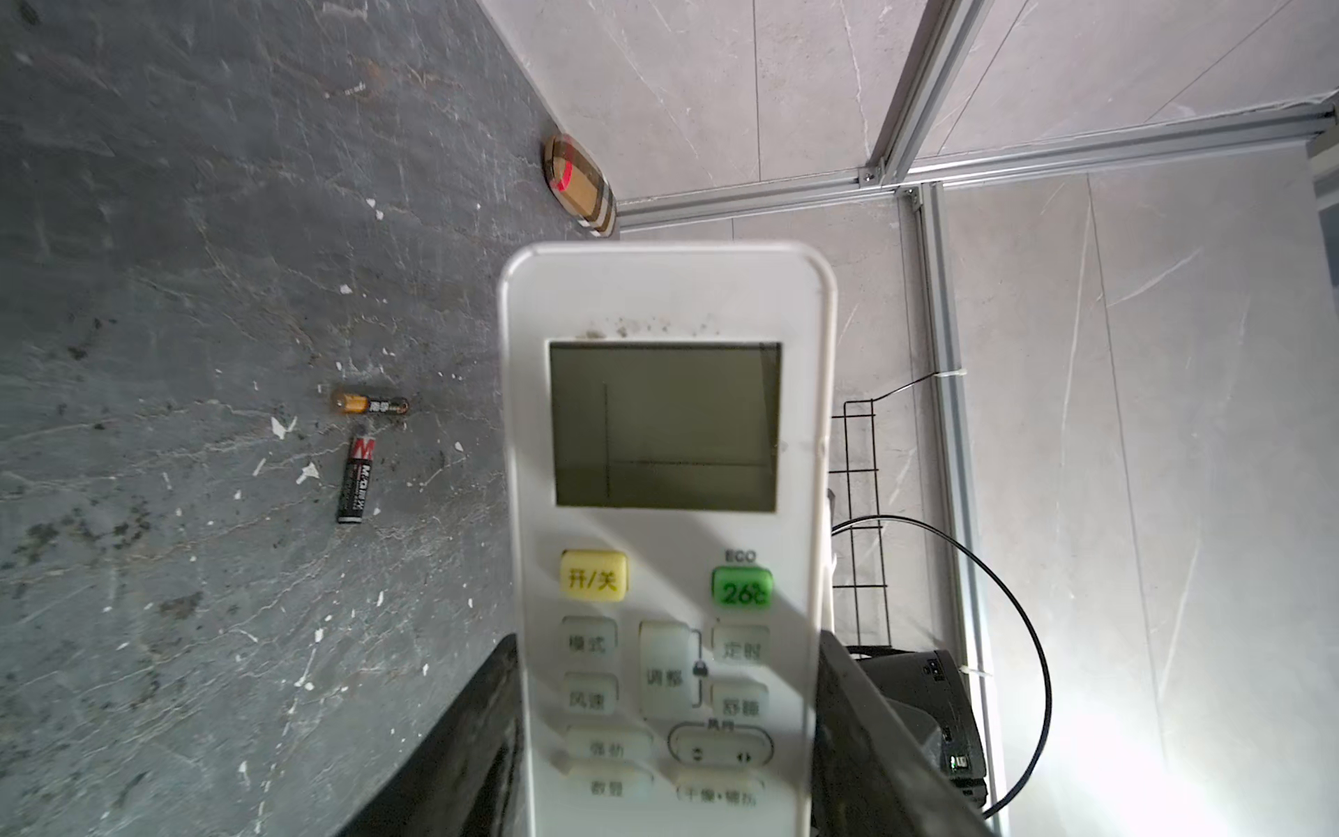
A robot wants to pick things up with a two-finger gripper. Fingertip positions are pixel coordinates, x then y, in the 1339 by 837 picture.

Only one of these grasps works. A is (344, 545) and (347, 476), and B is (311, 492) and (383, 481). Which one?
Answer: B

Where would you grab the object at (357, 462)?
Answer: [[325, 476], [373, 483]]

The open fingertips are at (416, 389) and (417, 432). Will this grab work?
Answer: No

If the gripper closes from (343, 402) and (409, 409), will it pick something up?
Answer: No

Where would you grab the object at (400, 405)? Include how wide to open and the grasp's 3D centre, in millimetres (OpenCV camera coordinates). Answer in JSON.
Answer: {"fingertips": [[290, 394], [423, 415]], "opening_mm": 85, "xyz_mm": [-164, 5, 255]}

